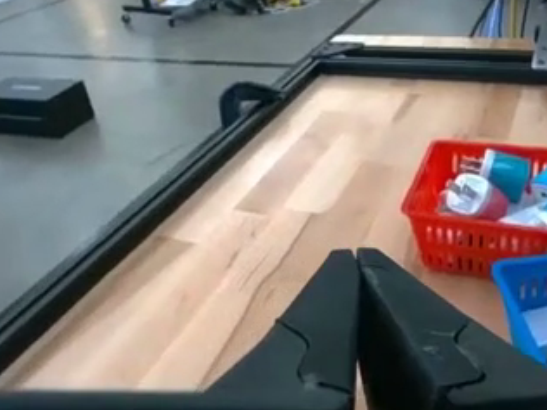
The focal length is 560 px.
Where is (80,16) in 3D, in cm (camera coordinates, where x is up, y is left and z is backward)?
(160.3, 163.2, -475.2)

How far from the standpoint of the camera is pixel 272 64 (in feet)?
10.601

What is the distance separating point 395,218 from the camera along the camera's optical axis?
1.543 ft

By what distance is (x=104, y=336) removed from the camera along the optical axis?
0.406 meters

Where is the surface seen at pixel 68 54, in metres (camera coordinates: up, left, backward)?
(1.069, 1.447, -3.988)

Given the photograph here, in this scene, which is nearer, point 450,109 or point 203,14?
point 450,109

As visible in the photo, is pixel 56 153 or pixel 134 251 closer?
pixel 134 251

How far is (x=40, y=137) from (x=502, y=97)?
2.670 metres

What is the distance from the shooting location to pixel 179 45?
3794 mm

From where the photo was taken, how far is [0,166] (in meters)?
2.673

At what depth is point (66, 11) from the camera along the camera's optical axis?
4.923m

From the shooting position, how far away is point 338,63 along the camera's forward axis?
0.764 m

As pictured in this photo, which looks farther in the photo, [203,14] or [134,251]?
[203,14]

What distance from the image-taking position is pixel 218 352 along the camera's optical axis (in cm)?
37.7

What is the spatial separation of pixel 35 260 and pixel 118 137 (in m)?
0.904

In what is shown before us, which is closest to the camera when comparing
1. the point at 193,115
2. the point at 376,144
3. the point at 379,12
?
the point at 376,144

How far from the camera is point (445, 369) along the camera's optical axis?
0.062 metres

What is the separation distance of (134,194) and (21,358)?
1893 mm

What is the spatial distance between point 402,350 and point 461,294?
33.5 cm

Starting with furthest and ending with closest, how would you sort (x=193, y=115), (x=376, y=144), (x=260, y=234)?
(x=193, y=115) > (x=376, y=144) > (x=260, y=234)

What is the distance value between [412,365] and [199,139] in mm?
2542

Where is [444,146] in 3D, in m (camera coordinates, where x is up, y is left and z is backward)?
(0.048, -0.140, -0.451)

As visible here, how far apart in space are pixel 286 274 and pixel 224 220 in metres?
0.100
